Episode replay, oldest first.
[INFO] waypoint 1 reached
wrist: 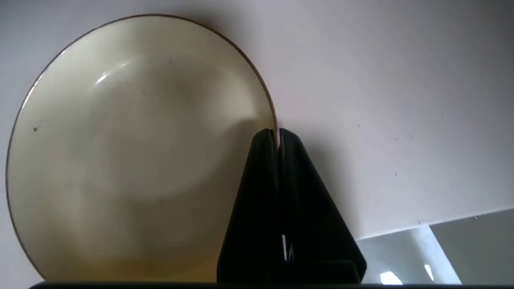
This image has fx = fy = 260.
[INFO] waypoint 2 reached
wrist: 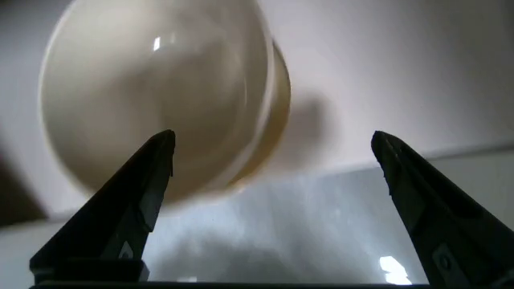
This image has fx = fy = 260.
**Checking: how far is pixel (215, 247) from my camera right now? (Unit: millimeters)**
643

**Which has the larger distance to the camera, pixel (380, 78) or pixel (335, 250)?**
pixel (335, 250)

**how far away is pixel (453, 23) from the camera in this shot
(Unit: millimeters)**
186

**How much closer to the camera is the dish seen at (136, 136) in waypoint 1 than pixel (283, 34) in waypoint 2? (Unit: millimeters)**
52

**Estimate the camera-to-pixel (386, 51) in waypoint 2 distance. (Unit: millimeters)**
195

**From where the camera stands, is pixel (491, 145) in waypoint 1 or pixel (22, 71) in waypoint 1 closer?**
pixel (491, 145) in waypoint 1

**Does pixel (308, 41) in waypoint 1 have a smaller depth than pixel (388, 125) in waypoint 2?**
Yep.

